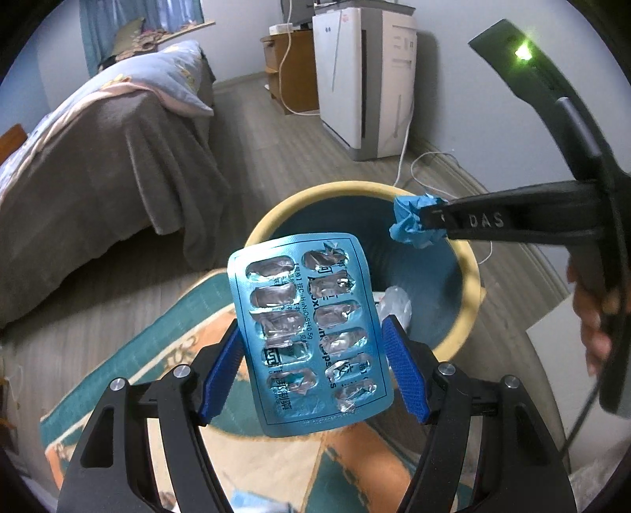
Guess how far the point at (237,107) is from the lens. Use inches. The depth is 55.8 in.
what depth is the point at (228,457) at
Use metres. It's 0.157 m away.
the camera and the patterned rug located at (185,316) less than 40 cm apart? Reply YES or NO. YES.
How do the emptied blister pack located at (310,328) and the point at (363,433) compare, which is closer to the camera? The emptied blister pack located at (310,328).
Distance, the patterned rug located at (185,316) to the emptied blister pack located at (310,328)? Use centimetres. Roughly 19.4 cm in a straight line.
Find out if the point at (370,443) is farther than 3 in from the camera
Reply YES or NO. YES.
